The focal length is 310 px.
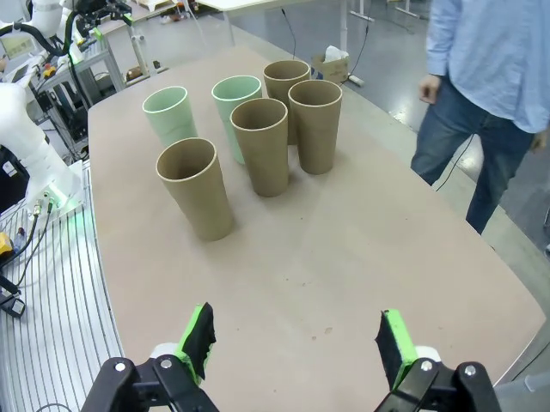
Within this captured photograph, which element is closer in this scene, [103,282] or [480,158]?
[103,282]

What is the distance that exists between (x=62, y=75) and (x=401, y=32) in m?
3.944

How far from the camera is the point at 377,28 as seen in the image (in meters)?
3.446

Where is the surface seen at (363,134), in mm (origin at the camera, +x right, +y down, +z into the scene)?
(198, -187, 640)

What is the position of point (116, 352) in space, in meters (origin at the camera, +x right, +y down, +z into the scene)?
(-0.328, 0.278, 0.538)

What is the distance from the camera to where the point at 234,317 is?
16.99 inches

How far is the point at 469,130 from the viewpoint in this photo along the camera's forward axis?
0.798 meters

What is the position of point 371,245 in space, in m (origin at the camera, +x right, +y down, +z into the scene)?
(0.157, 0.044, 0.477)

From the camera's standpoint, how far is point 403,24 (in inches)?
139.90

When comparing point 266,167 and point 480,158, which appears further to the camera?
point 480,158

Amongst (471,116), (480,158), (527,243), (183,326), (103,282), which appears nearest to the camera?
(183,326)

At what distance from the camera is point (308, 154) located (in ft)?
1.783

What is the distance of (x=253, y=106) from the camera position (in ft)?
1.581

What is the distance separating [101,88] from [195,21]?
7.558 feet

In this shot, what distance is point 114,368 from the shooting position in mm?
76

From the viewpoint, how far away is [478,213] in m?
1.084

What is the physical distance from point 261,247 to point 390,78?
2705mm

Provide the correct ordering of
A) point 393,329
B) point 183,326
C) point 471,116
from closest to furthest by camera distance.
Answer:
point 393,329, point 183,326, point 471,116

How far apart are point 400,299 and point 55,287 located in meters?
0.794

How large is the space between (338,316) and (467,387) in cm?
35.9

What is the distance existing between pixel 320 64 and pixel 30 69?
2.689 metres

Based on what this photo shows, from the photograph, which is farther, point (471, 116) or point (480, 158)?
point (480, 158)

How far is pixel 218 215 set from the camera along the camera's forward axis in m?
0.470
